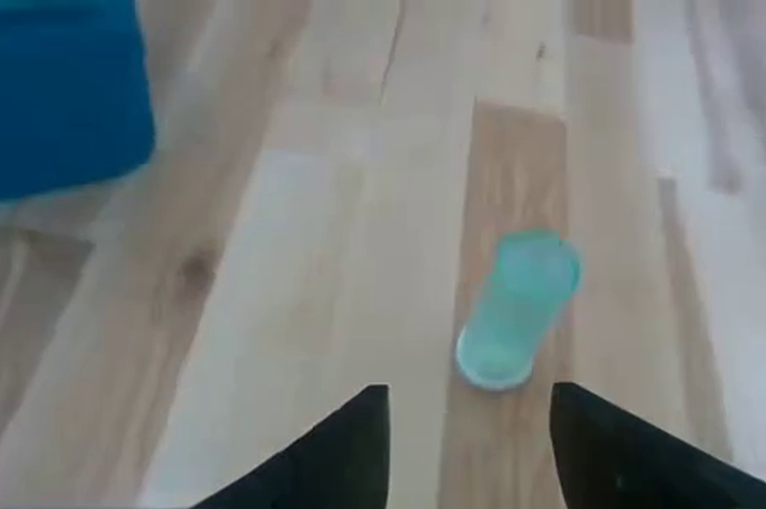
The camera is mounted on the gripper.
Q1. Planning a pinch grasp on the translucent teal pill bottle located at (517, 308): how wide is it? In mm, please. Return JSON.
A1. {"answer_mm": 22}

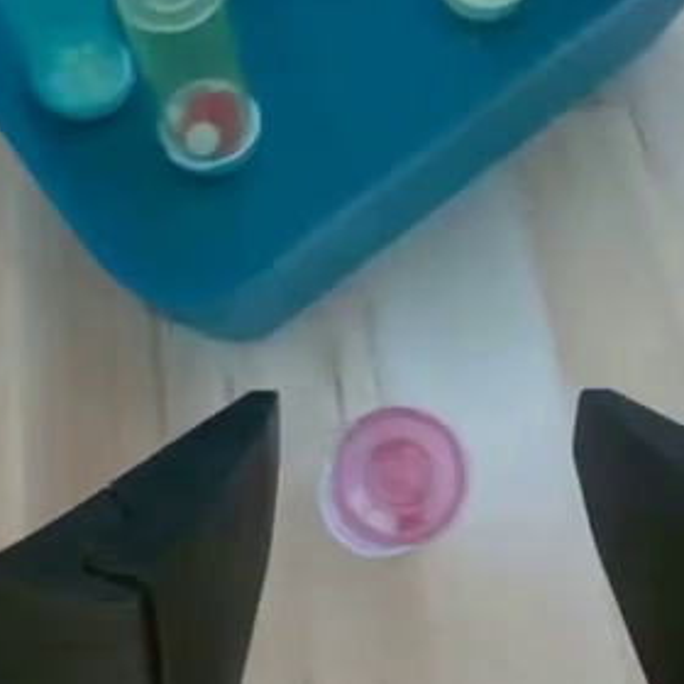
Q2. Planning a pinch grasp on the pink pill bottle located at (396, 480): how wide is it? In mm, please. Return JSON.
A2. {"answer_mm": 22}

